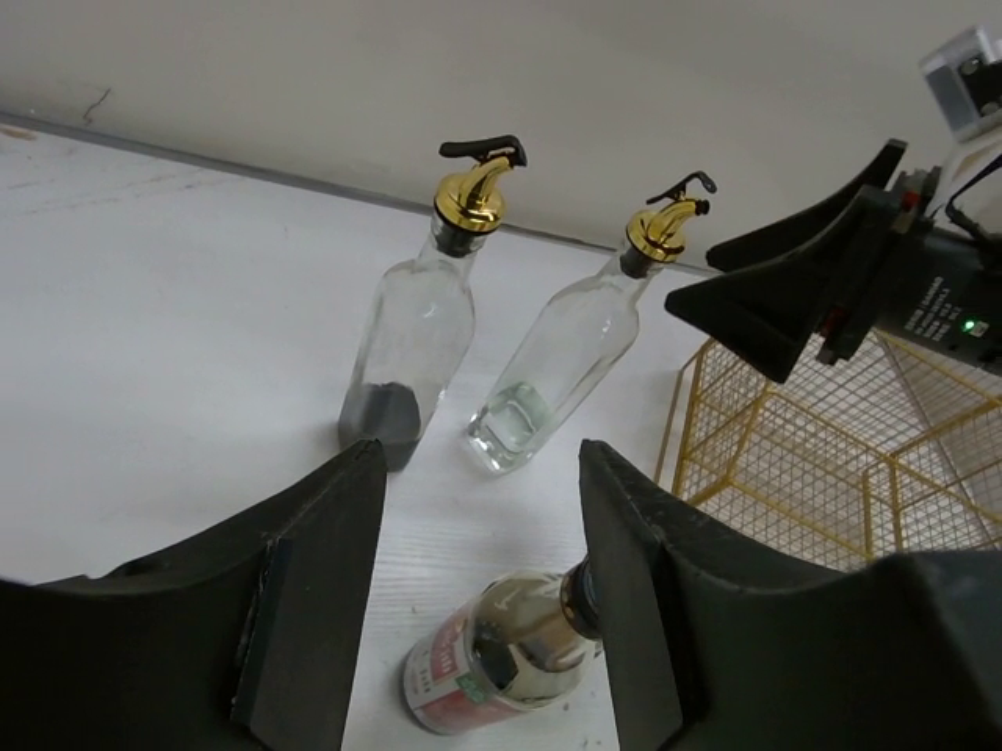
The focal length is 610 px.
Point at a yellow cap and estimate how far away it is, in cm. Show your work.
Location: (467, 199)
Opposite edges: (476, 232), (485, 139)
Size in pixels = √((485 − 476)² + (232 − 139)²) = 93 px
Actual size ≈ 4.3 cm
Distance = focal length × actual size / size in pixels = 610 × 4.3 / 93 = 28.2 cm
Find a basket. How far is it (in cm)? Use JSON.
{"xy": [854, 462], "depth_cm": 69.6}
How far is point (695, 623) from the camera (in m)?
0.06
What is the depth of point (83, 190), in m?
0.53
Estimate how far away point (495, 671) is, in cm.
28.5
